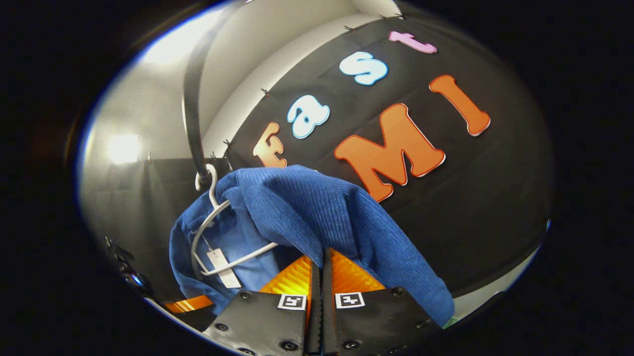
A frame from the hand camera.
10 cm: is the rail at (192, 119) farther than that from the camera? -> Yes
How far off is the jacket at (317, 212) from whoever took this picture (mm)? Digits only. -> 144
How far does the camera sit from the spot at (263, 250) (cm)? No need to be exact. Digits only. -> 16
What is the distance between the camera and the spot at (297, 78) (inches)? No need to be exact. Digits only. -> 31
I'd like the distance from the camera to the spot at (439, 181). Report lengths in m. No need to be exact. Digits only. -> 0.49
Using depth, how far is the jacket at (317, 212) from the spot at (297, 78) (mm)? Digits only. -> 1000
